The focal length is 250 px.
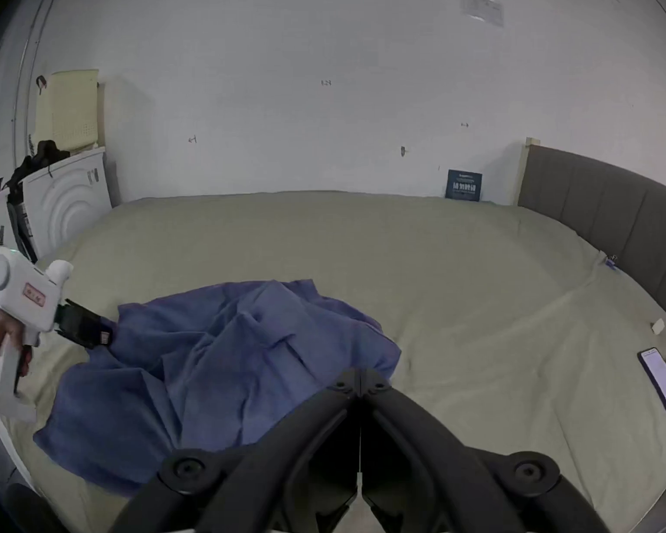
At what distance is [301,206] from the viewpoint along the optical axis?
809 mm

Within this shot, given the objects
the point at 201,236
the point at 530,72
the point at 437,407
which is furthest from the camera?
the point at 530,72

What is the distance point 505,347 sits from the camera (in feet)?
0.883

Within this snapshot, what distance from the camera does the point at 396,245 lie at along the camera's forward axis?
0.541 m

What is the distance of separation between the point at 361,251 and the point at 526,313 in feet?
1.120

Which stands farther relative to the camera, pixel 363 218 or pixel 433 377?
pixel 363 218

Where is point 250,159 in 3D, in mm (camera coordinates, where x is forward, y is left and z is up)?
(1019, 381, 474)

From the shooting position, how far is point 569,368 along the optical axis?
211 mm

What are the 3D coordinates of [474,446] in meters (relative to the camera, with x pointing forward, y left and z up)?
(0.170, -0.130, -0.178)

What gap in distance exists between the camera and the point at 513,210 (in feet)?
2.631

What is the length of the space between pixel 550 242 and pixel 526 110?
0.781 metres

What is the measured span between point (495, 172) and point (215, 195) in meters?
1.337

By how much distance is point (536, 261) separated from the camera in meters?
0.447

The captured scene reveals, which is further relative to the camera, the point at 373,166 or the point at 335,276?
the point at 373,166

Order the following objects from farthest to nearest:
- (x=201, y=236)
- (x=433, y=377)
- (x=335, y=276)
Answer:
(x=201, y=236) > (x=335, y=276) > (x=433, y=377)

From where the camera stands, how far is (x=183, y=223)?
70.4 cm

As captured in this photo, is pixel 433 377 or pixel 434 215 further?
pixel 434 215

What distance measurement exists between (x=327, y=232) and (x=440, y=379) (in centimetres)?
44.0

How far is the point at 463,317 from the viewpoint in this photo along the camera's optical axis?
327 millimetres

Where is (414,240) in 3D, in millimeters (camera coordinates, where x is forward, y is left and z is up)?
(565, -194, 63)

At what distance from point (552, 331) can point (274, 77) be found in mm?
1219

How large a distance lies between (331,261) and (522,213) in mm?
815

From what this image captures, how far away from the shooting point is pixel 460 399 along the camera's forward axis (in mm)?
219
